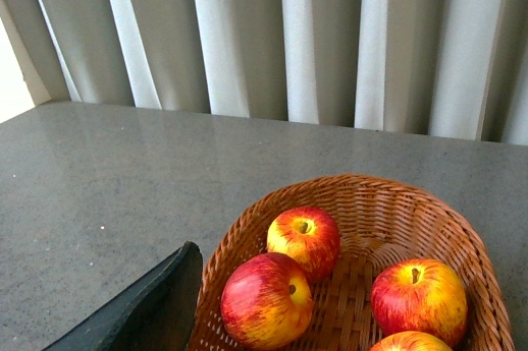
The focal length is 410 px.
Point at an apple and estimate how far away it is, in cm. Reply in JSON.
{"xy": [266, 303], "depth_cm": 29.2}
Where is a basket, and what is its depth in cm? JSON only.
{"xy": [390, 221], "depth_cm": 44.3}
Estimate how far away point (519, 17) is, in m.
0.595
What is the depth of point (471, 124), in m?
0.666
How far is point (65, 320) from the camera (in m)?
0.374
